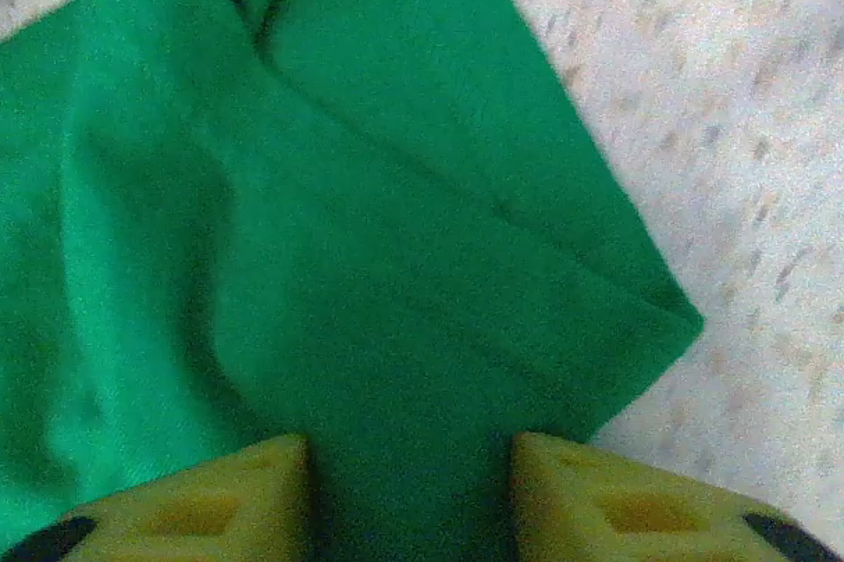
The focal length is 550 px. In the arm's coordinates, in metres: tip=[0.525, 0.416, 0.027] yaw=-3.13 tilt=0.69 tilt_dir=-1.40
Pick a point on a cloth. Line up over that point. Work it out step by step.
Cloth: pixel (287, 184)
Going straight down, the gripper lands at: (415, 458)
Error right in the picture ~ -0.024 m
Error up in the picture ~ 0.051 m
Picture right, in the arm's axes = (cos(yaw), sin(yaw)) = (cos(-3.13), sin(-3.13)) = (-1.000, -0.012)
Picture up, in the arm's axes = (-sin(yaw), cos(yaw)) = (0.012, -1.000)
Move = error right * picture right + error up * picture up = -0.024 * (-1.000, -0.012) + 0.051 * (0.012, -1.000) = (0.025, -0.051) m
Goal = tip + move = (0.525, 0.416) + (0.025, -0.051) = (0.550, 0.365) m
Length of the move = sqrt(0.025**2 + (-0.051)**2) = 0.057 m
Lined up before moving (within 0.02 m)? 0.057 >= 0.02, so no
